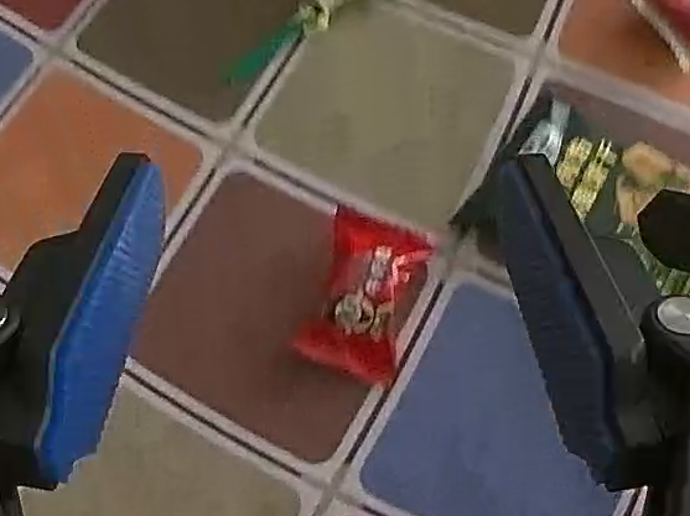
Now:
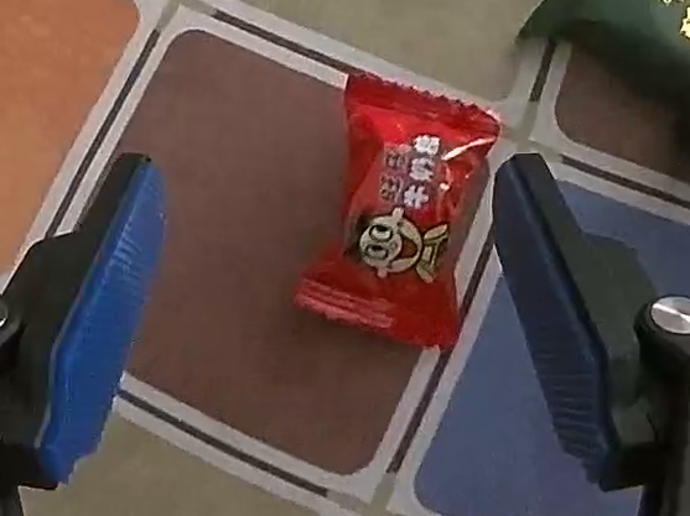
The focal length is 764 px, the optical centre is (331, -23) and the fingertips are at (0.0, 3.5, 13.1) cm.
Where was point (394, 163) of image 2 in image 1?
[360, 263]
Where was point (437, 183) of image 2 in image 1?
[387, 278]
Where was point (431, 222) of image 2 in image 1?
[381, 301]
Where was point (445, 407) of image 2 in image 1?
[385, 424]
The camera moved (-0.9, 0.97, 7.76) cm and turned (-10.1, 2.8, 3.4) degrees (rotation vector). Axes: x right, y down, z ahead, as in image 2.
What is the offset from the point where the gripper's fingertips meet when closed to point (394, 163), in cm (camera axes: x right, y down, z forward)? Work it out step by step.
Same point in image 1: (360, 263)
Lens distortion: noticeable, but triangulation still works here
Corrected for the turn = (360, 263) rotated by (10.1, -2.8, -3.4) degrees = (334, 116)
Shift in x = 334 - 394 = -60 px
Pixels from centre = 334 - 331 = 3 px
Depth = (focal length * move right - pixels from centre * move ahead) / shift = (764 * (-0.9) - 3 * 7.76) / (-60) = (-687.6 - 23.28) / (-60) = -710.88 / (-60) = 11.8 cm
Right of the camera = (x - centre x) * depth / focal length = (394 - 331) * 11.8 / 764 = 1.0 cm
Down from the camera = (y - centre y) * depth / focal length = (163 - (-23)) * 11.8 / 764 = 2.9 cm
Offset = (right, down, depth) - fingertips = (1.0, 2.9, 11.8) - (0.0, 3.5, 13.1) = (1.0, -0.6, -1.3) cm
Would the fingertips close on that exact spot? yes
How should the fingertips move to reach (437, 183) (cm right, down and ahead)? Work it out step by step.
Same point in image 1: (387, 278)
Lens distortion: noticeable, but triangulation still works here
Corrected for the turn = (387, 278) rotated by (10.1, -2.8, -3.4) degrees = (361, 128)
Shift in x = 361 - 437 = -76 px
Pixels from centre = 361 - 331 = 30 px
Depth = (focal length * move right - pixels from centre * move ahead) / shift = (764 * (-0.9) - 30 * 7.76) / (-76) = (-687.6 - 232.8) / (-76) = -920.4 / (-76) = 12.1 cm
Right of the camera = (x - centre x) * depth / focal length = (437 - 331) * 12.1 / 764 = 1.7 cm
Down from the camera = (y - centre y) * depth / focal length = (183 - (-23)) * 12.1 / 764 = 3.3 cm
Offset = (right, down, depth) - fingertips = (1.7, 3.3, 12.1) - (0.0, 3.5, 13.1) = (1.7, -0.2, -1.0) cm
Would the fingertips close on that exact spot? yes
